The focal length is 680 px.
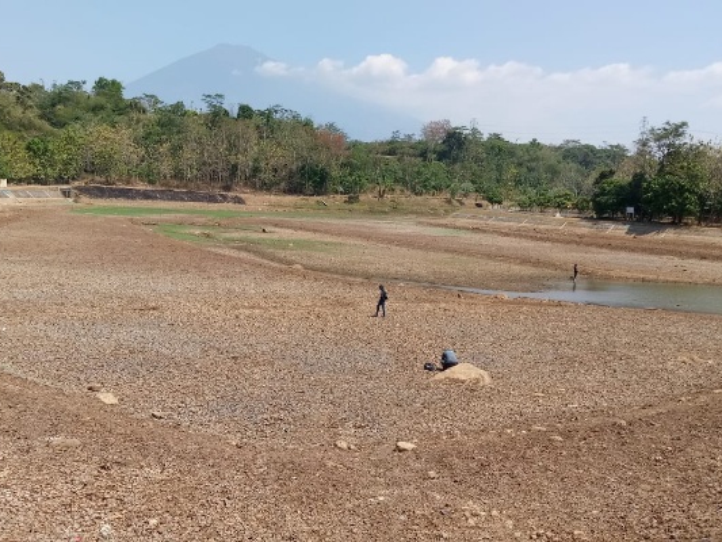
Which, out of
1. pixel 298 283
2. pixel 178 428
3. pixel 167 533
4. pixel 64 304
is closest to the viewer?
pixel 167 533

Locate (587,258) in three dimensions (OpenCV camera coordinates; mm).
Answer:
(17263, -978, 52039)

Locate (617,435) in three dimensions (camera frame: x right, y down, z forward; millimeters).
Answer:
(5575, 3585, 14847)

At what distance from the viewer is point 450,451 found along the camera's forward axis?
1356cm

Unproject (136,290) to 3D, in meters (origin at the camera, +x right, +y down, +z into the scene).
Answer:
(-9.67, 0.85, 29.42)

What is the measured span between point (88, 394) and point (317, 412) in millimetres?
5303

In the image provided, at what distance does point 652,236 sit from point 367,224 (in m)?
29.7

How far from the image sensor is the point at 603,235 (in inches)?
2729

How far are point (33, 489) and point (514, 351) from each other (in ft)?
49.5

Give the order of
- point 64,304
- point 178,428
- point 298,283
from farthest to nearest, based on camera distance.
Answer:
point 298,283 > point 64,304 > point 178,428

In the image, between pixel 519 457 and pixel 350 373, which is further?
pixel 350 373

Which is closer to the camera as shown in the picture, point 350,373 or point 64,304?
point 350,373

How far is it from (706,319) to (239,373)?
21657mm

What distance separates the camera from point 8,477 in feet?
36.6

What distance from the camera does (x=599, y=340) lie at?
24.1 meters

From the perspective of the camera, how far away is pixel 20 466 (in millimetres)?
11607

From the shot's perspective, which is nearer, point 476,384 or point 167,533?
point 167,533

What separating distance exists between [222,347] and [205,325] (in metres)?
2.96

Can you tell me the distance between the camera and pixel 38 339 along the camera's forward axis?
66.5ft

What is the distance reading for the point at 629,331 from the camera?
26.0 metres

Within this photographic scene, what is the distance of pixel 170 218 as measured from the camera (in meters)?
72.7

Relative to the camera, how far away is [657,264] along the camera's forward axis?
49.1m

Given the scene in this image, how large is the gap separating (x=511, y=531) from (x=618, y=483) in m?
3.06
